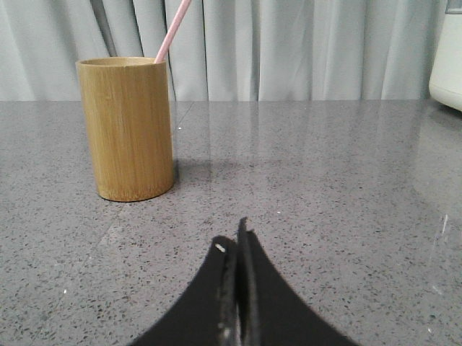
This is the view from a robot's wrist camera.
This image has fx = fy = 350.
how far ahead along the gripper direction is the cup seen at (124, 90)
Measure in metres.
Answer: 0.213 metres more.
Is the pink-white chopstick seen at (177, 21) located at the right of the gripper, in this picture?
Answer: No.
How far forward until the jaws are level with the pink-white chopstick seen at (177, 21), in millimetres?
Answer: 260 millimetres from the fingertips.
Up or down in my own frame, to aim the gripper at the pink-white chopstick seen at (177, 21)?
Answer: You'd move up.
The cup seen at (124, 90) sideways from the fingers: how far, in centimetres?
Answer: Best guess: 9.5 centimetres left.
